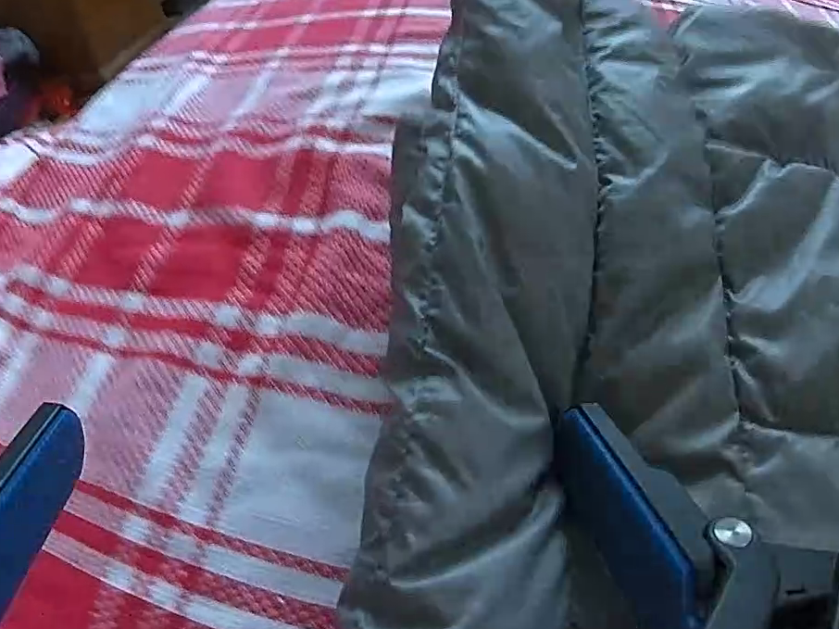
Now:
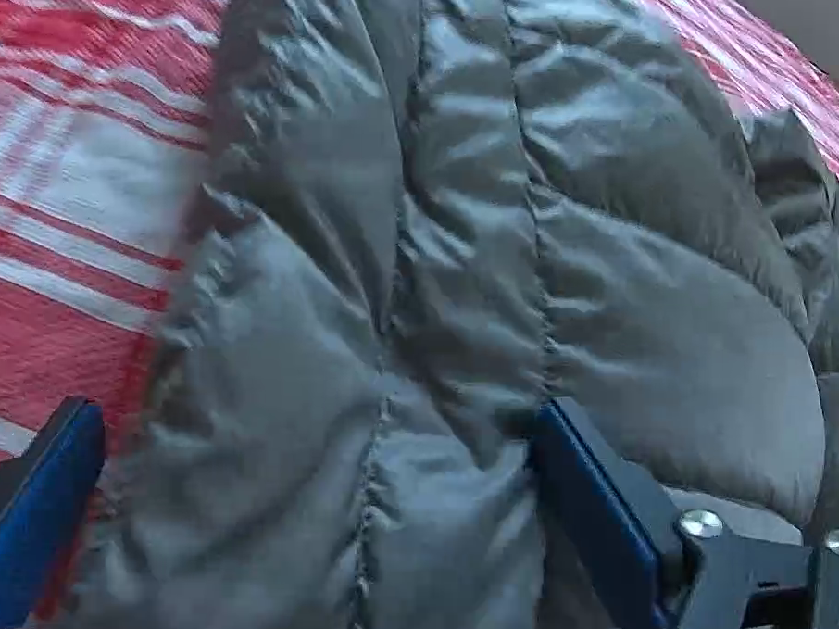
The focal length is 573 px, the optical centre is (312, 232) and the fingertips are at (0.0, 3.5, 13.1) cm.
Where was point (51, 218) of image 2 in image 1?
[242, 543]
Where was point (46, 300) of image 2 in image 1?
out of view
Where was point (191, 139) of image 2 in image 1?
[387, 401]
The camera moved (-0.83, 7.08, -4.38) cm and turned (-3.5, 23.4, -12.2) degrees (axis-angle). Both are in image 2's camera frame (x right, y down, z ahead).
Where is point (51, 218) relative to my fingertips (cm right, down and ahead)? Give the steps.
In image 1: (242, 543)
Lens distortion: too large to triangulate
Depth: about 16.7 cm
Right of the camera: about -8.2 cm
Down from the camera: about -0.4 cm
From the fingertips = (right, down, depth) - fingertips = (-8.2, -0.4, 16.7) - (0.0, 3.5, 13.1) = (-8.2, -3.9, 3.6) cm
If I closed now, would that point be between the fingertips? no
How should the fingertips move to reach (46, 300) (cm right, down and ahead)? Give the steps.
In image 1: out of view, so can't triangulate
Depth: about 15.0 cm
Right of the camera: about -7.6 cm
Down from the camera: about 2.0 cm
From the fingertips = (right, down, depth) - fingertips = (-7.6, 2.0, 15.0) - (0.0, 3.5, 13.1) = (-7.6, -1.5, 1.9) cm
If I closed now, would that point be between the fingertips? no
